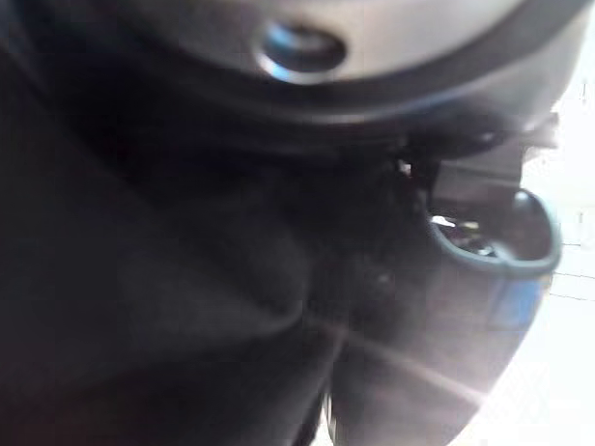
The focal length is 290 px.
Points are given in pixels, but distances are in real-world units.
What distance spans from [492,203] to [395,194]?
0.062 feet

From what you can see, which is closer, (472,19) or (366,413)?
(472,19)

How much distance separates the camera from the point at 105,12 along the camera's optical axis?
0.042 meters

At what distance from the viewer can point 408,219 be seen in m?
0.060

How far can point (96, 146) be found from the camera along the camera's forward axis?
5.5cm

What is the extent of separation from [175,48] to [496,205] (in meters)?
0.063

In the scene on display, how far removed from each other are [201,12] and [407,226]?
0.050 metres

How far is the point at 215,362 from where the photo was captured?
0.176 ft

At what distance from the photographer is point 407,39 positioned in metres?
0.040

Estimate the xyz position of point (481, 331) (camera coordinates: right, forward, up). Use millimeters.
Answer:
(39, 57, -23)

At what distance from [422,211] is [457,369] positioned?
3.5 cm

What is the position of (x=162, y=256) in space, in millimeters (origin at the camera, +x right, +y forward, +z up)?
(-23, 52, -6)

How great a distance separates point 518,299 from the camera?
55 millimetres

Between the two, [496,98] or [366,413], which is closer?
[496,98]

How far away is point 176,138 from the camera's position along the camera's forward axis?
0.056 m

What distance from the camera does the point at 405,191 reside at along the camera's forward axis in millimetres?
61

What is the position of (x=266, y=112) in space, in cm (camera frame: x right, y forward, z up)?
(-0.5, 5.0, 1.8)

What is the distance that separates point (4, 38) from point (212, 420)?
2.73 inches

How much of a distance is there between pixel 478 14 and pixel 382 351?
6.3cm

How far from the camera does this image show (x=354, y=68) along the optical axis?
4.5 cm

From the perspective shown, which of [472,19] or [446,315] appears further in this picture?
[446,315]
